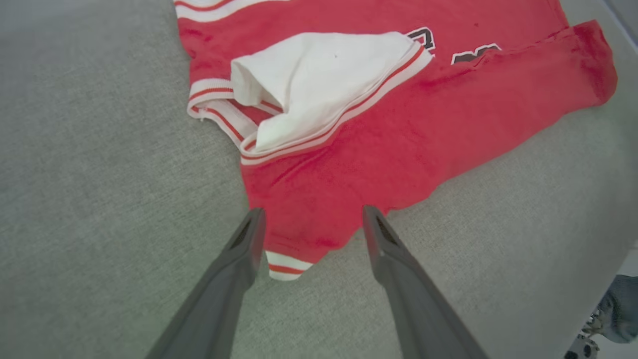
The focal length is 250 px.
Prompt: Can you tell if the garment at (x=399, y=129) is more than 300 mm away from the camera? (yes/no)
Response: No

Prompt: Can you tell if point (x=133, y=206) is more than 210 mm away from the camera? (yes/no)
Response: No

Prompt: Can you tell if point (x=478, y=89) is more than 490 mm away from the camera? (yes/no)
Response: No

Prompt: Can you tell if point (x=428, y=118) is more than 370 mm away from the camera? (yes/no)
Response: No

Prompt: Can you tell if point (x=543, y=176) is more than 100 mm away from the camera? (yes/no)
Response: Yes

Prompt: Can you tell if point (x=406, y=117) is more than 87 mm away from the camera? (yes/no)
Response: Yes

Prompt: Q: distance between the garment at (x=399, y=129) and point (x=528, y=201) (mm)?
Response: I get 153 mm.

